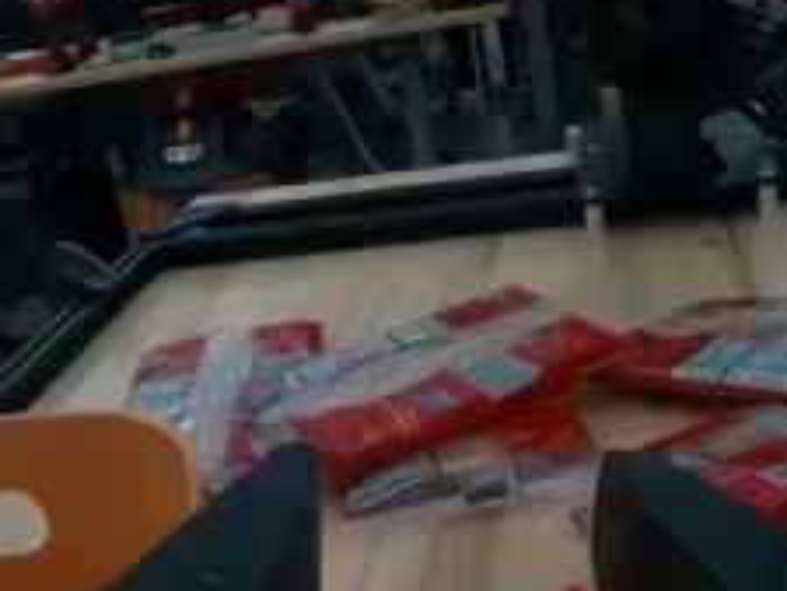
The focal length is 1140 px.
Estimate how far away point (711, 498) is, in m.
0.093
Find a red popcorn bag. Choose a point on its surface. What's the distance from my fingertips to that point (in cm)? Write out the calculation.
Where the fingertips would meet: pixel (476, 506), depth: about 11.0 cm
Red popcorn bag: pixel (498, 351), depth: about 52.3 cm
Forward = object depth - fingertip depth = 52.3 - 11.0 = 41.3 cm
Right of the fingertips: about 4.8 cm
Down from the fingertips: about 0.1 cm
Total distance = sqrt(forward^2 + right^2 + down^2) = sqrt(41.3^2 + 4.8^2 + 0.1^2) = 41.6 cm
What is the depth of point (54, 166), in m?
3.340
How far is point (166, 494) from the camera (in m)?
0.283
